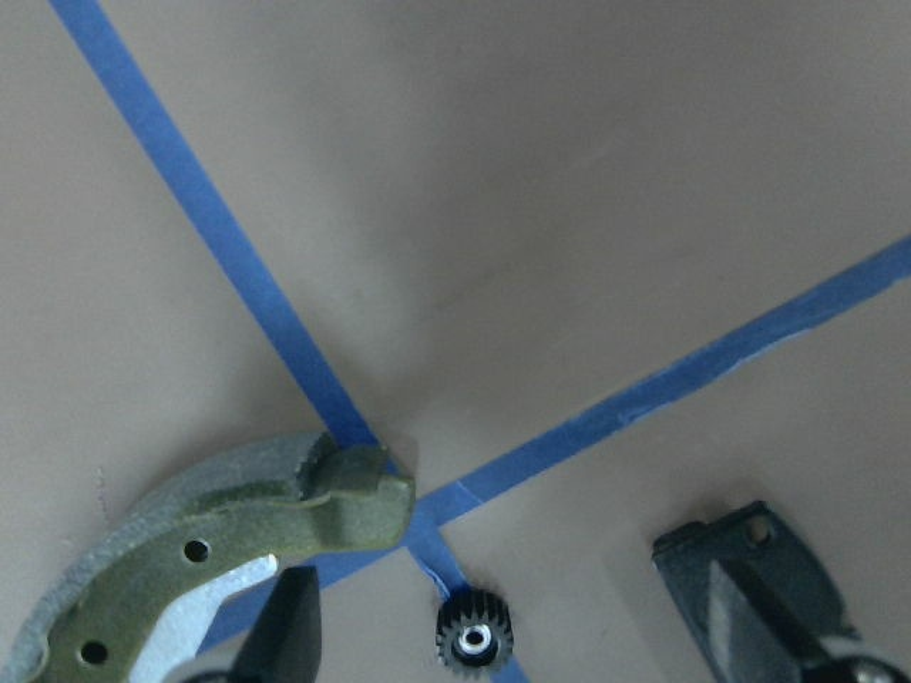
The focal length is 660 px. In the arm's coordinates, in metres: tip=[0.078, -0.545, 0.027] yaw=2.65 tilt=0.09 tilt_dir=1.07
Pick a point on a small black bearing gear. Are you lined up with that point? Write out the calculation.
Small black bearing gear: pixel (473, 619)
Going straight down, the gripper lands at: (503, 526)
Error right in the picture ≈ -0.009 m
Error up in the picture ≈ -0.023 m
Picture right, in the arm's axes = (cos(yaw), sin(yaw)) = (cos(2.65), sin(2.65)) = (-0.882, 0.472)
Picture up, in the arm's axes = (-sin(yaw), cos(yaw)) = (-0.472, -0.882)
Move = error right × picture right + error up × picture up = -0.009 × (-0.882, 0.472) + (-0.023) × (-0.472, -0.882) = (0.019, 0.016) m
New position = tip + move = (0.078, -0.545) + (0.019, 0.016) = (0.097, -0.529) m
Length of the move = √(0.019² + 0.016²) = 0.025 m
Lined up (within 0.02 m)? 0.025 ≥ 0.02, so no
